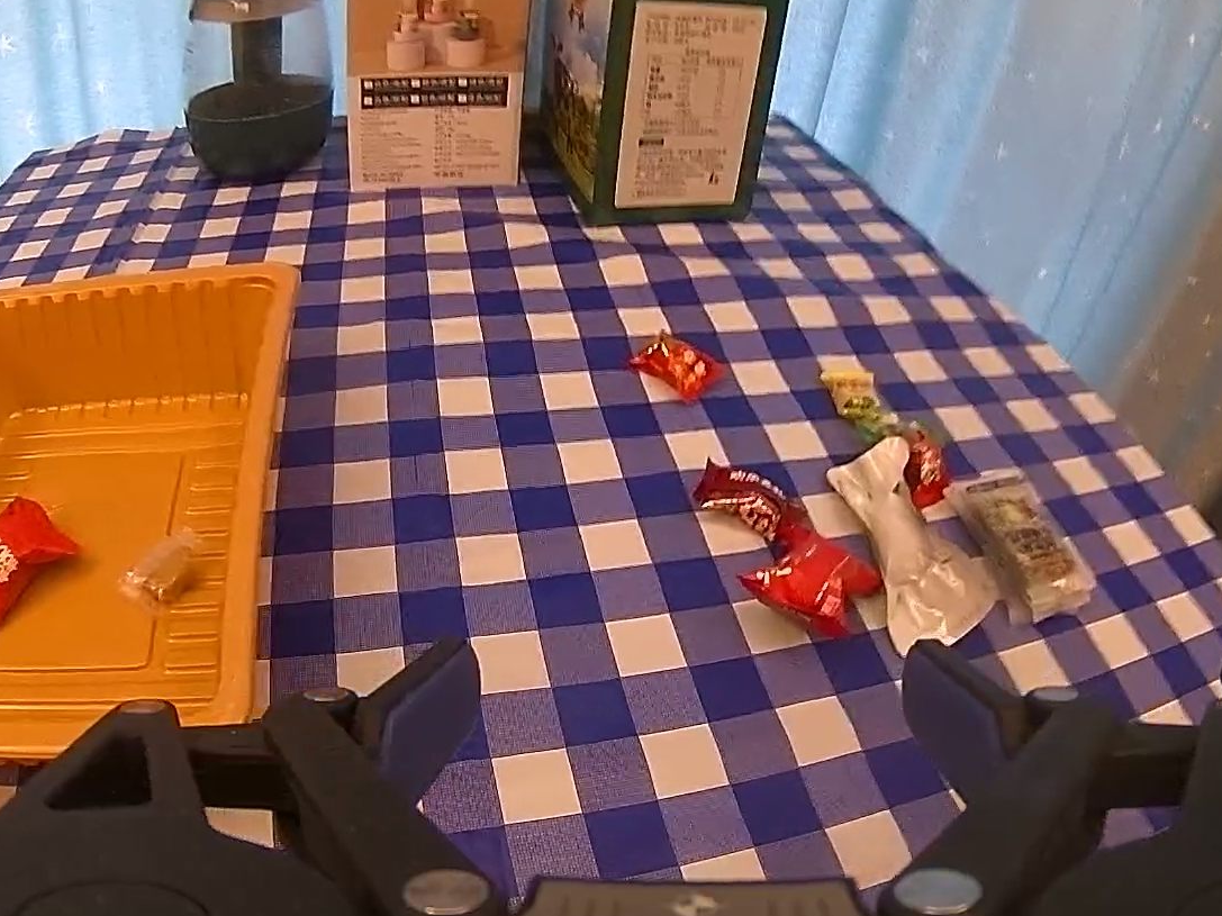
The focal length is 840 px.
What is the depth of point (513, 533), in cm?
37.1
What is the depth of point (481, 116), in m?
0.581
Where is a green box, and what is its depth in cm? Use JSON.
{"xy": [661, 28], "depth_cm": 50.0}
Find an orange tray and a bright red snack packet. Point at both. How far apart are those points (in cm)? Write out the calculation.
Orange tray: at (125, 404), depth ≈ 38.1 cm
Bright red snack packet: at (668, 357), depth ≈ 46.3 cm
Gap across the image ≈ 29.6 cm
Depth gap = 46.3 - 38.1 = 8.2 cm
Straight-line distance = √(gap across the image² + depth gap²) = √(29.6² + 8.2²) = 30.7 cm
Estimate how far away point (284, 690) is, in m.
0.291
